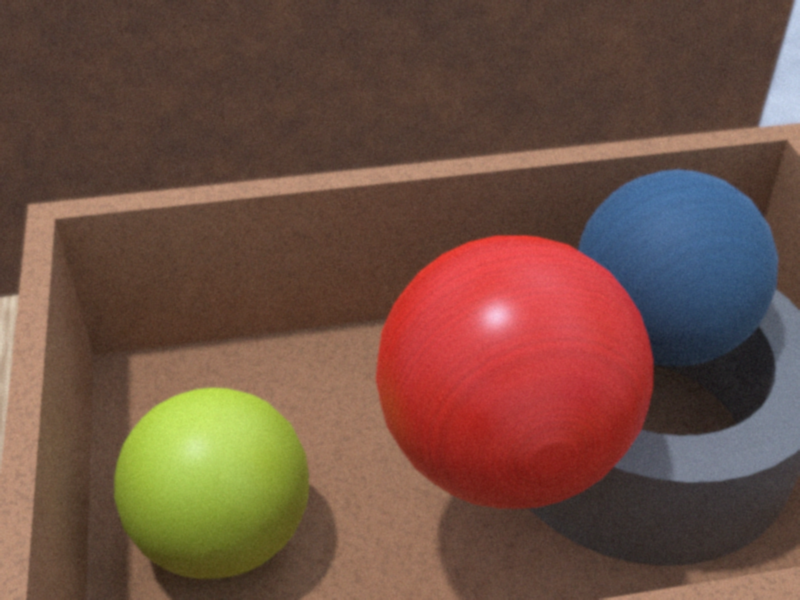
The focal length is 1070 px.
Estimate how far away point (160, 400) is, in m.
0.42
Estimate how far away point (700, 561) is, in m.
0.37
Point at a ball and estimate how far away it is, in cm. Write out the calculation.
Position in the image: (687, 261)
Endpoints: (634, 180), (742, 341)
Span in the image = √((742 - 634)² + (341 - 180)²) = 194 px
True span ≈ 6.3 cm
Distance from the camera = focal length · true span / span in the image = 1070 · 6.3 / 194 = 34.7 cm
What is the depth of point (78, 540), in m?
0.36
